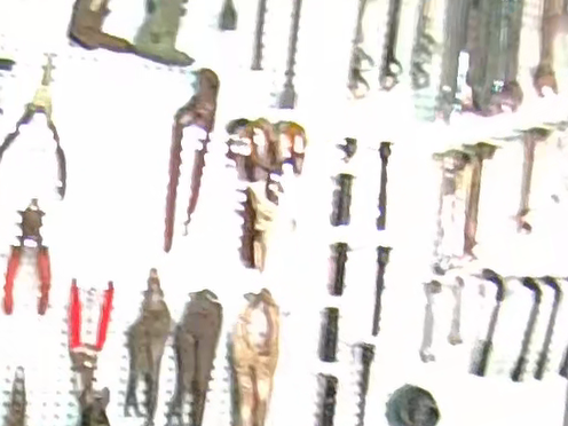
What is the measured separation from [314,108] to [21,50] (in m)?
0.381

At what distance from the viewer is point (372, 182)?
3.305 feet

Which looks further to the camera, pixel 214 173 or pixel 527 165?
pixel 527 165

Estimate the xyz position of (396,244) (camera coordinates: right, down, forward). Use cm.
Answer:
(15.8, 4.4, 103.3)

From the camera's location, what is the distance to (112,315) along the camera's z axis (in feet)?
3.073

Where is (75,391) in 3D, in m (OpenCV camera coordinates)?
(-0.272, 0.232, 0.942)

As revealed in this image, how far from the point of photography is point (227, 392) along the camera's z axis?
1.002 meters

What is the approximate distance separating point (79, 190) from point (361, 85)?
402mm

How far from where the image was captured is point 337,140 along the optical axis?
3.287ft

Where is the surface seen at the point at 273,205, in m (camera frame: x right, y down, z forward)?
(-0.014, -0.010, 0.946)

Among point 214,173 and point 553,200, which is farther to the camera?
point 553,200

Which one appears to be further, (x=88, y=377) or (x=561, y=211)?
(x=561, y=211)

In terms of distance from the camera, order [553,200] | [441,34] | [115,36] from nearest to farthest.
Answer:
[115,36], [441,34], [553,200]

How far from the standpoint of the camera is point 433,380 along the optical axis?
1.106m

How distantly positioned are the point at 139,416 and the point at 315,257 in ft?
1.053

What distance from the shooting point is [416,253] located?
1056mm

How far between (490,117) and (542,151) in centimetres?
11.8

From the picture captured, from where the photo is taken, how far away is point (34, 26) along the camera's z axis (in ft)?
2.832

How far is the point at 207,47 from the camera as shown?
3.069ft

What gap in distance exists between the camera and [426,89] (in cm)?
103.9

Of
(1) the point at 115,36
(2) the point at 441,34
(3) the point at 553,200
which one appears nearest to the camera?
(1) the point at 115,36

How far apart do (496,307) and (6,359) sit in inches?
27.34

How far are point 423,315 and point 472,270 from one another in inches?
3.80
